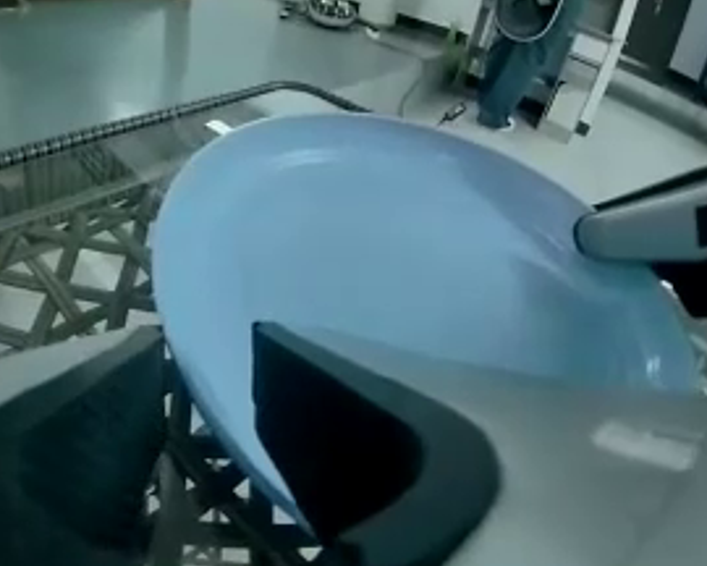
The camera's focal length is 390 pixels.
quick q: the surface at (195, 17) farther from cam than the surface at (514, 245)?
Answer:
Yes.
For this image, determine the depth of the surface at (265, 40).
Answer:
~67.8 inches.
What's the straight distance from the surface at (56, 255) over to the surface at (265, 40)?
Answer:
~78.5 inches.
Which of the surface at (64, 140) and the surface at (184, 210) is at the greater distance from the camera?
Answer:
The surface at (64, 140).
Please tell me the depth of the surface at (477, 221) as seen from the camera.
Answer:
~8.2 inches.
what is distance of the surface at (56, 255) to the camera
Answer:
~6.3 inches.
